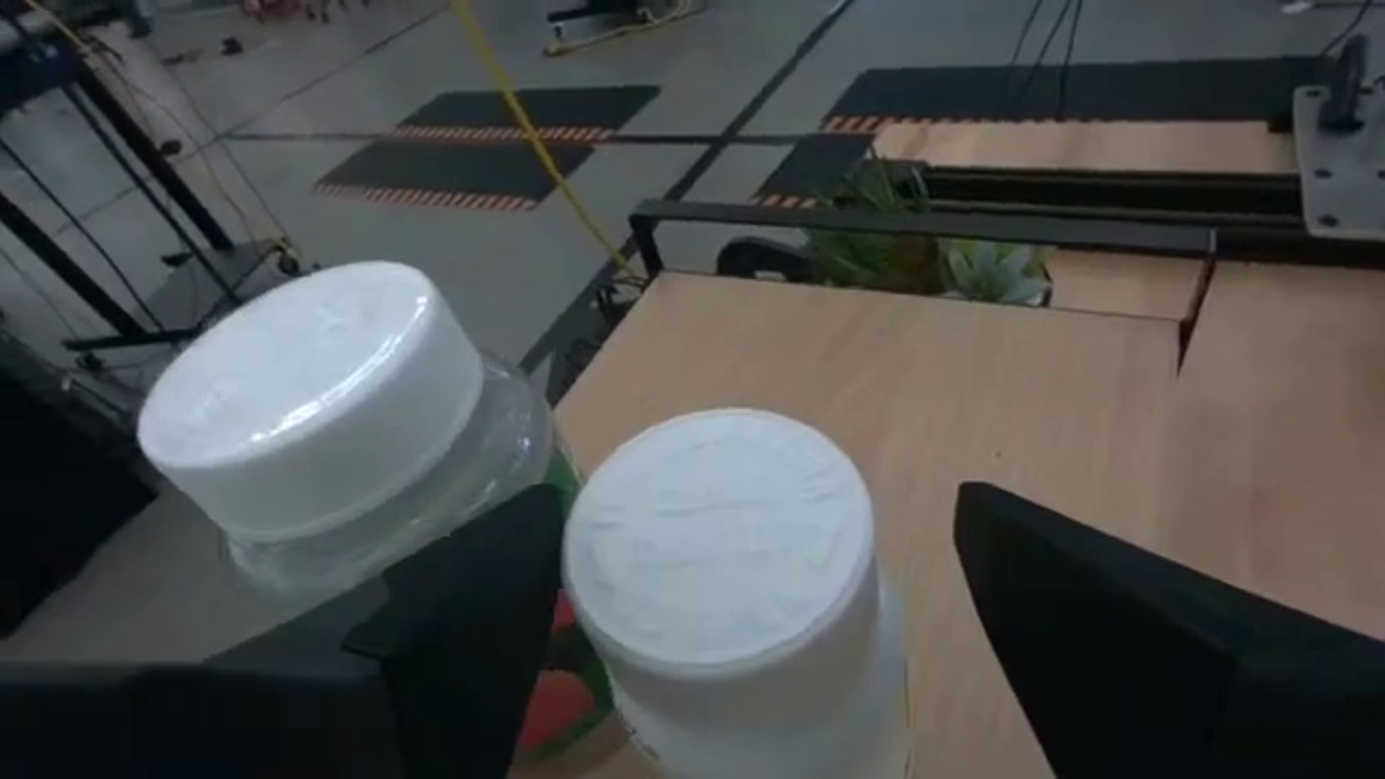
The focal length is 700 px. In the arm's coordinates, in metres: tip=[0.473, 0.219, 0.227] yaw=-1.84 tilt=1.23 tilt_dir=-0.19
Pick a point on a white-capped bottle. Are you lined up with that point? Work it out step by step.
White-capped bottle: at (726, 550)
Going straight down, the gripper lands at: (763, 517)
Gap right in the picture ≈ -0.003 m
Gap up in the picture ≈ -0.016 m
Picture right, in the arm's axes = (cos(yaw), sin(yaw)) = (cos(-1.84), sin(-1.84)) = (-0.266, -0.964)
Picture up, in the arm's axes = (-sin(yaw), cos(yaw)) = (0.964, -0.266)
Move = gap right × picture right + gap up × picture up = -0.003 × (-0.266, -0.964) + (-0.016) × (0.964, -0.266) = (-0.015, 0.007) m
Goal = tip + move = (0.473, 0.219) + (-0.015, 0.007) = (0.458, 0.226) m
Distance to move = √((-0.015)² + 0.007²) = 0.017 m
Lined up (within 0.02 m)? 0.017 < 0.02, so yes
